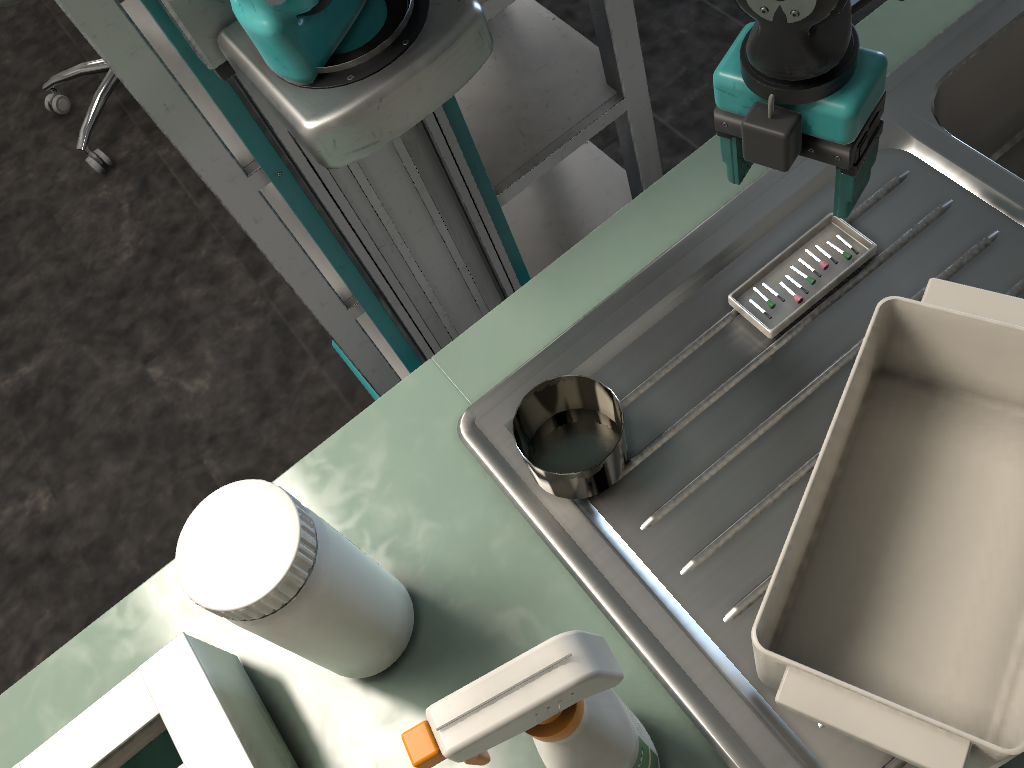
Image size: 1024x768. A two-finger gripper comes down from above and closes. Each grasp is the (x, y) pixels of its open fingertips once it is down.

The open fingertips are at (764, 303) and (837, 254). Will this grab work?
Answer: No

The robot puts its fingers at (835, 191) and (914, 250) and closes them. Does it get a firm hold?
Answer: No

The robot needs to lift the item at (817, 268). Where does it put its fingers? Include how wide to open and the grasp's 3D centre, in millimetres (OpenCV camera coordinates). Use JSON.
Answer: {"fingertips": [[769, 253], [835, 305]], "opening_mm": 73, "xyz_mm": [235, -85, 774]}

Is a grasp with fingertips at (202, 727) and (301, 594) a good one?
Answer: No

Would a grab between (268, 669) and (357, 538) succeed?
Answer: No

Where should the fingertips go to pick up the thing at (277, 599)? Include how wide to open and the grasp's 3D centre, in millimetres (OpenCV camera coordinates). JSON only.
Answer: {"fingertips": [[218, 623], [304, 496]], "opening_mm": 90, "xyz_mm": [-153, 107, 583]}

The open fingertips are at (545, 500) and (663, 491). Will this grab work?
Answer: No

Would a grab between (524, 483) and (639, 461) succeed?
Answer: Yes

